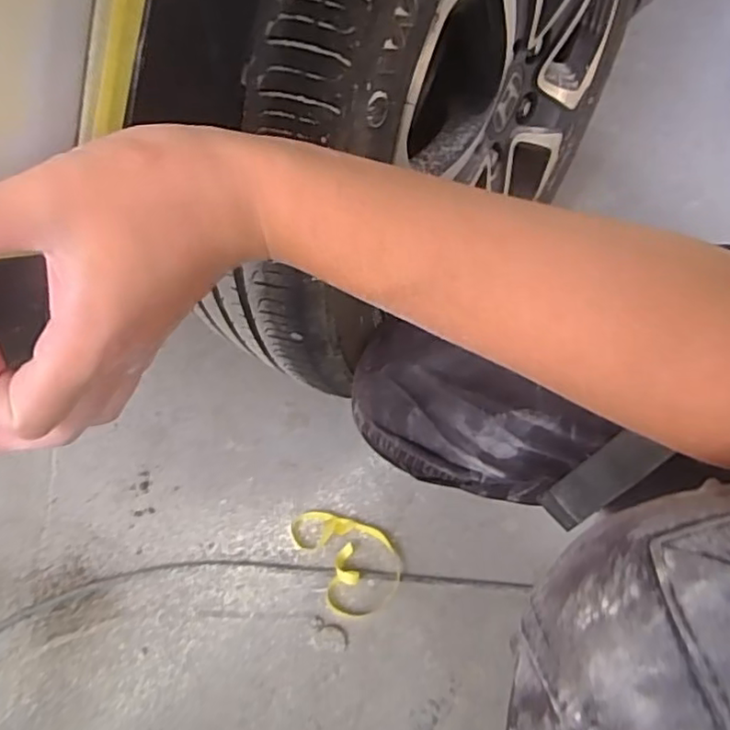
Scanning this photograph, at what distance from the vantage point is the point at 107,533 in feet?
2.106

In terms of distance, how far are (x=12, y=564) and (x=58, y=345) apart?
0.510 meters

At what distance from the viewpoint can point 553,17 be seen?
1.899 feet

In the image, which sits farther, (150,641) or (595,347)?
(150,641)

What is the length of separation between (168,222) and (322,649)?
19.32 inches

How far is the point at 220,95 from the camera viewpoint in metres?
0.258

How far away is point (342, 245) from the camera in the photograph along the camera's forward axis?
228 mm

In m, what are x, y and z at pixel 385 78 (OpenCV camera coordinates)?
(0.012, -0.165, 0.361)

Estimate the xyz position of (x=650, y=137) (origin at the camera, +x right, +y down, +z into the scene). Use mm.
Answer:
(545, -435, 1194)

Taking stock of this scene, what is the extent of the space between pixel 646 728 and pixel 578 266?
152mm

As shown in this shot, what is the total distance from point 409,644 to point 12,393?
482mm

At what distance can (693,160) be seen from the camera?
3.794 ft

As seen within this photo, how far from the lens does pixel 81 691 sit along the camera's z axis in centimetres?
55.1

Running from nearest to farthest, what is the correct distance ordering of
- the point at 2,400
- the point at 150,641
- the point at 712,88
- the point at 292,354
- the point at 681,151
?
the point at 2,400 → the point at 292,354 → the point at 150,641 → the point at 681,151 → the point at 712,88

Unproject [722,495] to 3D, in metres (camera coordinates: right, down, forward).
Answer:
(0.111, 0.041, 0.195)

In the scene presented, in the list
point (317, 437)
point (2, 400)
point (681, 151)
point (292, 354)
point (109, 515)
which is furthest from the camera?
point (681, 151)

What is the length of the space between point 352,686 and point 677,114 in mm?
1223

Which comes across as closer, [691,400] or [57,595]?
[691,400]

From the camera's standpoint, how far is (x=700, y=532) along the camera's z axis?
0.175 metres

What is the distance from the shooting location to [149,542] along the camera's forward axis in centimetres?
63.7

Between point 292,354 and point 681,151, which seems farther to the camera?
point 681,151

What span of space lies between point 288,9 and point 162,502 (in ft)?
1.658

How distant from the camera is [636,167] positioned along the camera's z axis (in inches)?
44.44
